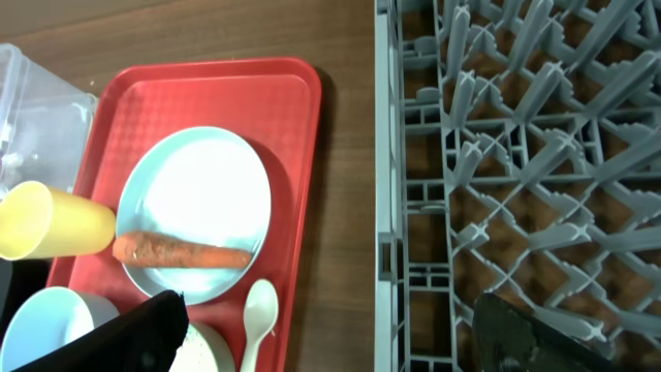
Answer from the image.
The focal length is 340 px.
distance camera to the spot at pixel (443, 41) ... 32.1 centimetres
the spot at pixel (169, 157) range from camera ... 38.2 centimetres
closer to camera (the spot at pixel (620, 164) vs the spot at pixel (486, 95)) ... The spot at pixel (620, 164)
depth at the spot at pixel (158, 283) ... 35.0 centimetres
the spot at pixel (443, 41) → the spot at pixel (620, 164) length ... 17.8 centimetres
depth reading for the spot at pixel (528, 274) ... 26.5 centimetres
